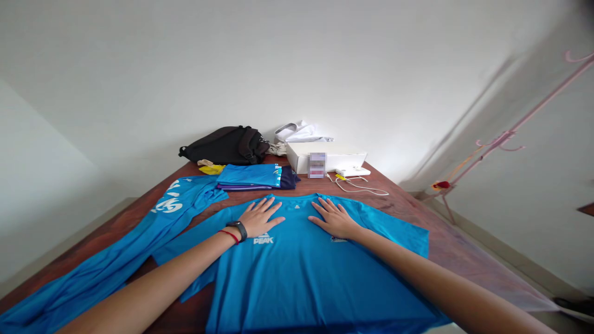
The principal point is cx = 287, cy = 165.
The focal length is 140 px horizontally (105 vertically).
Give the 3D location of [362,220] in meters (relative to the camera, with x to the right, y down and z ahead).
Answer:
(0.225, 0.222, 0.432)

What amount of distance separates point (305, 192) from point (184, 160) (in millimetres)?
943

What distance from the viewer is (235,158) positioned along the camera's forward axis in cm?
69.2

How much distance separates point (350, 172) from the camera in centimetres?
66.7

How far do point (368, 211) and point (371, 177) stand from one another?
0.274 m

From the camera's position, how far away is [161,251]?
33.3 centimetres

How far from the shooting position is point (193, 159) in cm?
70.5

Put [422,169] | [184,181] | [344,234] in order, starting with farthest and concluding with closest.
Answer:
[422,169] → [184,181] → [344,234]

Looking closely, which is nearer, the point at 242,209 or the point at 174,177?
the point at 242,209

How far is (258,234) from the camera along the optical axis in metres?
0.372

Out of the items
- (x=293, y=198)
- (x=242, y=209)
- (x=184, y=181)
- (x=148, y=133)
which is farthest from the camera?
(x=148, y=133)

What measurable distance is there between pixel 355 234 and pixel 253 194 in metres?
0.361

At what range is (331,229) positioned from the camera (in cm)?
37.4

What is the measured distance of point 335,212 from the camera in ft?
1.396

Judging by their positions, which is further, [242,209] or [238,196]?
[238,196]

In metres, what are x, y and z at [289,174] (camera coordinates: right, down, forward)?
(0.007, 0.055, 0.648)

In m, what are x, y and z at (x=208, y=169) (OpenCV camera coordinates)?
(-0.362, 0.029, 0.656)

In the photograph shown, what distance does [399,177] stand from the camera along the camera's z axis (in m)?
1.371

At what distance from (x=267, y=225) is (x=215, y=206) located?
0.692ft

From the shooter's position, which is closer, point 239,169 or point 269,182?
point 269,182

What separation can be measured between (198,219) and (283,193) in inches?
11.39

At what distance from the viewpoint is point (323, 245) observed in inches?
14.13

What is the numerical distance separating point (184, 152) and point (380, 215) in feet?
3.004
